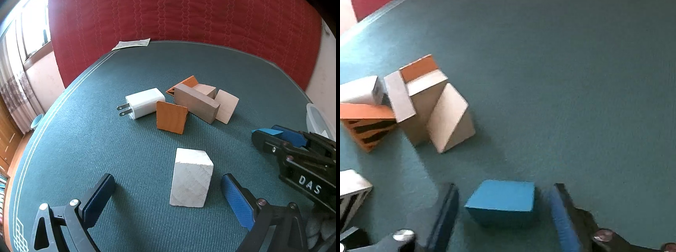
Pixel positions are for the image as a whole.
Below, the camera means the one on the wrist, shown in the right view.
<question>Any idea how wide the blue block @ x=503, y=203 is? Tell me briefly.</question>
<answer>3.4 cm</answer>
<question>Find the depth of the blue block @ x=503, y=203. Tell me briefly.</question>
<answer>Maybe 11.0 cm.</answer>
